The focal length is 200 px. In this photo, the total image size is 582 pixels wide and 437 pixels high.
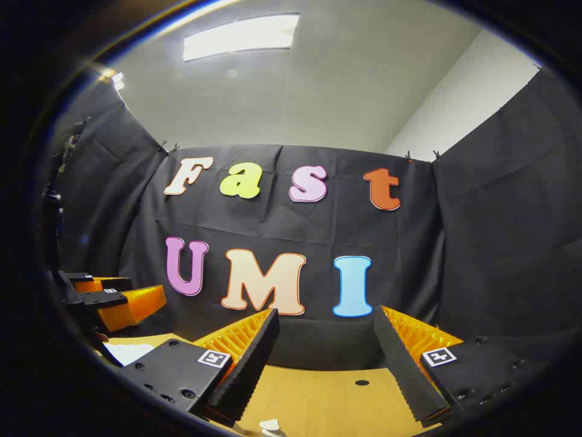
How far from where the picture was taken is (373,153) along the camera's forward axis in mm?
1060

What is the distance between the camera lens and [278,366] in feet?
2.059

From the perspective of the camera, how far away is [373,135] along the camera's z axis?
89.57 inches

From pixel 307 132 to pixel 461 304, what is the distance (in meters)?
2.682

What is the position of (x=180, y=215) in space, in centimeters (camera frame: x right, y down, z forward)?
(-63.0, -2.2, 95.8)

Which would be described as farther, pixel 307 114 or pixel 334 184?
pixel 307 114

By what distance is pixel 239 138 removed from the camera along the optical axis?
8.705 feet

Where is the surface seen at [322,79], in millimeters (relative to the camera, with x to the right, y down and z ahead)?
(230, -1677, 1519)

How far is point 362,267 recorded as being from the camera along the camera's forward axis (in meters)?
0.783

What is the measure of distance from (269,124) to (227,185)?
1788 millimetres

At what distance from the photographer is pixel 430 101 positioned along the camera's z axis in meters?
1.292

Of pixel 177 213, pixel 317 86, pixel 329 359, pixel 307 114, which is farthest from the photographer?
pixel 307 114

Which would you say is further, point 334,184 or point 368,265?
point 334,184

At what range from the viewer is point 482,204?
546 mm

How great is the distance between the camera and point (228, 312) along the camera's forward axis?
741 millimetres

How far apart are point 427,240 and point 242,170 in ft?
3.619

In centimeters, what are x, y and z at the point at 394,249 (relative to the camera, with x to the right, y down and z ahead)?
(48.3, 16.9, 80.4)

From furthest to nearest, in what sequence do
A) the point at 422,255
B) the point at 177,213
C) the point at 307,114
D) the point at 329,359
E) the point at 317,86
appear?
the point at 307,114
the point at 317,86
the point at 177,213
the point at 422,255
the point at 329,359

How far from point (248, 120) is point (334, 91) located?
1193 mm

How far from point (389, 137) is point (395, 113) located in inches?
19.76

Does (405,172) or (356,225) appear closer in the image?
(356,225)

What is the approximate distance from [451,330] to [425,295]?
0.267 metres

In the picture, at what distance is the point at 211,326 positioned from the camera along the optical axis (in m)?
0.714
